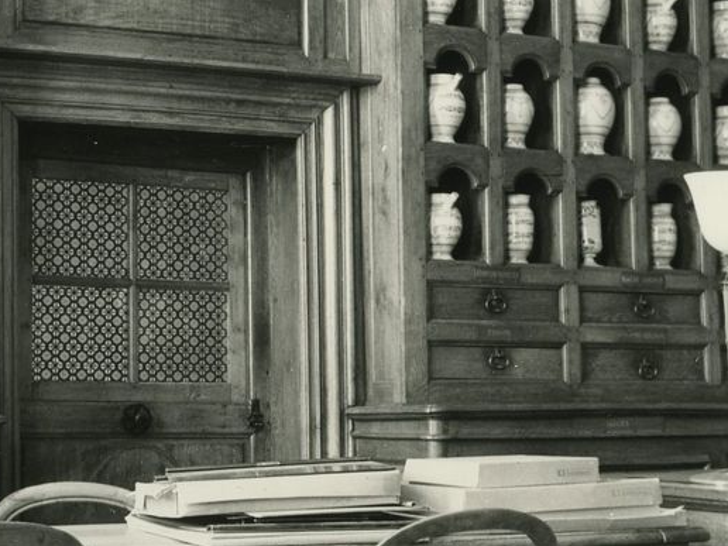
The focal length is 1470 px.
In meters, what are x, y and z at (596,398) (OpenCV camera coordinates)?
(0.79, 0.43, 5.02)

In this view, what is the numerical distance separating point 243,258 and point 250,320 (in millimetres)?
217

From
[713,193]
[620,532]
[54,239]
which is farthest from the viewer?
[54,239]

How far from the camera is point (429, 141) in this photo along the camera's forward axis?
491cm

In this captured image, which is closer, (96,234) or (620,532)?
(620,532)

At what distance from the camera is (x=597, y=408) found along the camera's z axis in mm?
4924

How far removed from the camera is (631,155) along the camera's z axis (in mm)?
5251

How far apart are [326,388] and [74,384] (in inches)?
32.8

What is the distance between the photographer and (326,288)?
16.1ft

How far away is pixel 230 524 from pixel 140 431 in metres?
2.36

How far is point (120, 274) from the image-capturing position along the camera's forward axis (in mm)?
4832

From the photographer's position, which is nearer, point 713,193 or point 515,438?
point 713,193

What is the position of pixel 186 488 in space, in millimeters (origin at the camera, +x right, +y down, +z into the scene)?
(-308, 375, 2535)

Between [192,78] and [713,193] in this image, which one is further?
[192,78]

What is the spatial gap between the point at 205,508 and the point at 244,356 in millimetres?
2491

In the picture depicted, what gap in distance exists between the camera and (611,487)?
2.89 meters

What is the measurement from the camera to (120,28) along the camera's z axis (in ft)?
15.2

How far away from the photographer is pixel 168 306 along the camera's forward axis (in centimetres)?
492

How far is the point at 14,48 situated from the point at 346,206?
47.8 inches

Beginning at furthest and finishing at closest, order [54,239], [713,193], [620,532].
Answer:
1. [54,239]
2. [713,193]
3. [620,532]

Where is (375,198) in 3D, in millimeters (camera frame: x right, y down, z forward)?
(39, -250, 4928)

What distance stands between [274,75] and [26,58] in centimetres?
83

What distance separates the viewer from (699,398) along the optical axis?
5243 mm
